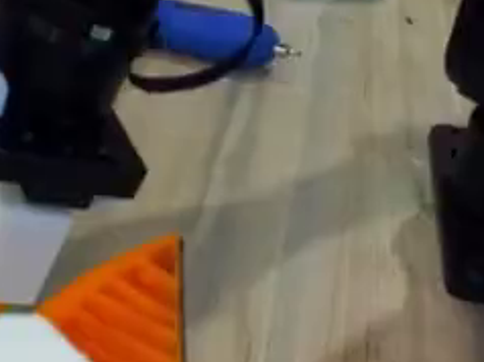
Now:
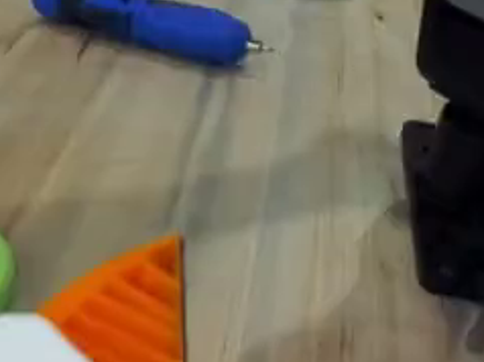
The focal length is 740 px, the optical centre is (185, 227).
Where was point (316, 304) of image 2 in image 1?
[341, 309]
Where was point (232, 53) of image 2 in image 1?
[259, 57]
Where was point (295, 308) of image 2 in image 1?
[320, 312]
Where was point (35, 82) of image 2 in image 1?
hidden
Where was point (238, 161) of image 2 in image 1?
[264, 166]
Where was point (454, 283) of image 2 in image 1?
[481, 290]
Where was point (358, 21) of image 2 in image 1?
[387, 24]
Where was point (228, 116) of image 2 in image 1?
[255, 121]
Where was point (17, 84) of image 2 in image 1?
hidden
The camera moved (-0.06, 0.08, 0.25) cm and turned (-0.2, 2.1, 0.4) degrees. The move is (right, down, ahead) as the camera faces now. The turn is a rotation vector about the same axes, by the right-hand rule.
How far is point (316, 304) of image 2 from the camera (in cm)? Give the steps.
In image 1: (341, 309)
Lens distortion: small
With the camera's turn undone = (341, 309) rotated by (0.2, -2.1, -0.4) degrees = (313, 305)
Disparity in x = 313 − 316 = -3 px, too small to triangulate
Depth ≈ 41.6 cm
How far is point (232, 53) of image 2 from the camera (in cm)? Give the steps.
In image 1: (259, 57)
Lens distortion: small
With the camera's turn undone = (259, 57) rotated by (0.2, -2.1, -0.4) degrees = (231, 54)
Disparity in x = 231 − 232 = -1 px, too small to triangulate
Depth ≈ 63.4 cm
